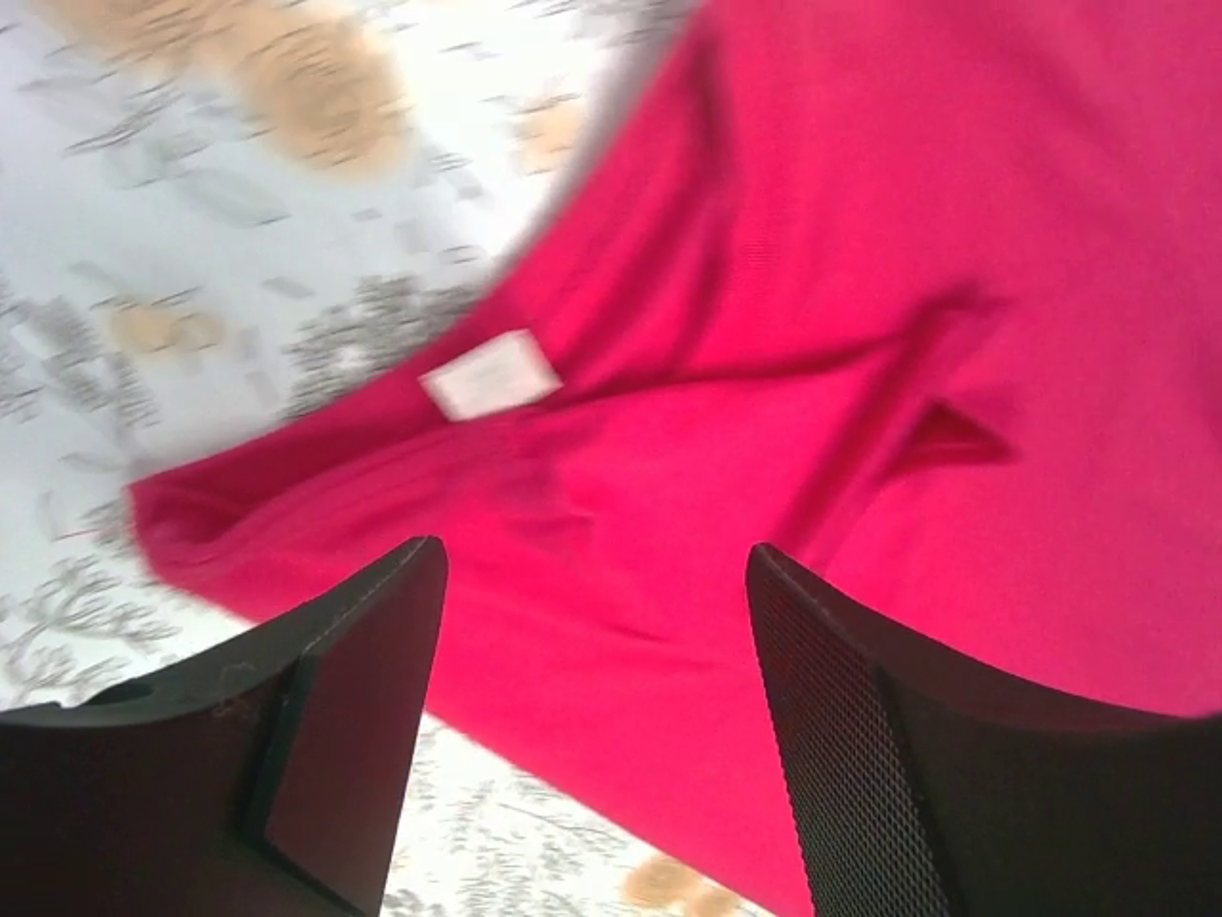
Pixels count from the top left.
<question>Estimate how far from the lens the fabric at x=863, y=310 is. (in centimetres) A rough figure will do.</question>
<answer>22 cm.</answer>
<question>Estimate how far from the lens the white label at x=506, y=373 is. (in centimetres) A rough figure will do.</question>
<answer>20 cm.</answer>
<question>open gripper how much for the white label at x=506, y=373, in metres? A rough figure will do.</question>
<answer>0.02 m.</answer>
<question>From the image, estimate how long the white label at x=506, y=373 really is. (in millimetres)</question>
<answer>31 mm.</answer>
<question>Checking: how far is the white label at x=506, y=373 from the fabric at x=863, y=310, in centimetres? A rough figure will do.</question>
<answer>11 cm.</answer>
